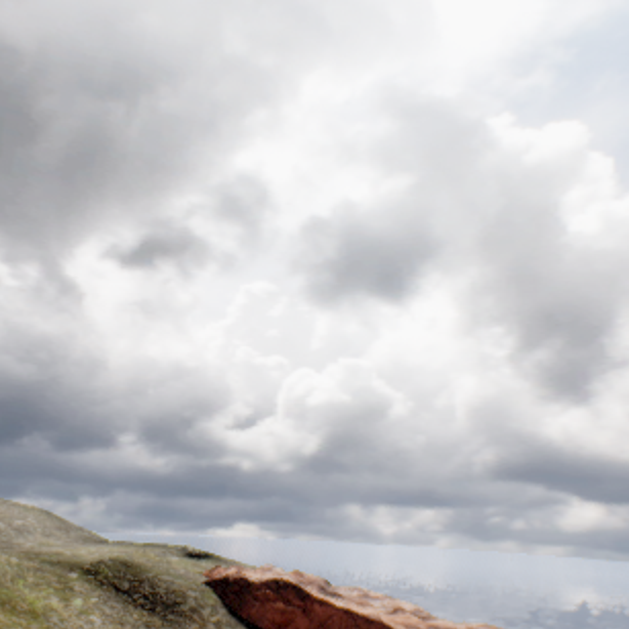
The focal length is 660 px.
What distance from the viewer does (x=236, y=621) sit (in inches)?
3030

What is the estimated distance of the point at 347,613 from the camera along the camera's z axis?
8136 centimetres

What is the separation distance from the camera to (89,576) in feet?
244

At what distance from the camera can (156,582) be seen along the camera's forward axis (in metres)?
76.4

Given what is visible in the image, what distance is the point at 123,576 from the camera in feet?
247

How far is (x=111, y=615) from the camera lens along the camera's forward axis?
66.0 meters
